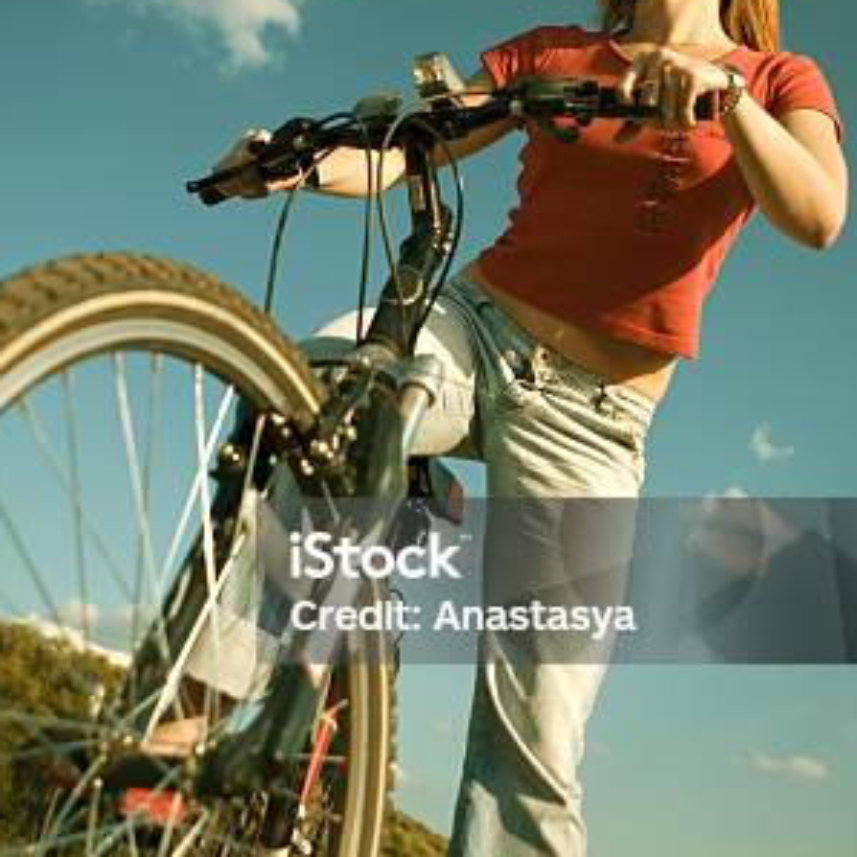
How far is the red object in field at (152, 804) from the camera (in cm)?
168.0
